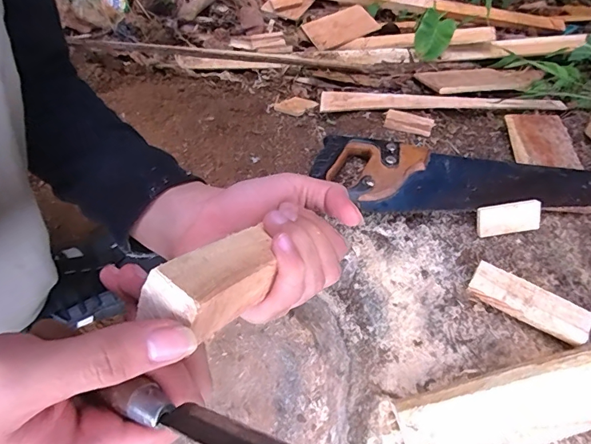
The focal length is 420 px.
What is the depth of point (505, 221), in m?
0.506
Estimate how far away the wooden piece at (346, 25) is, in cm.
96.6
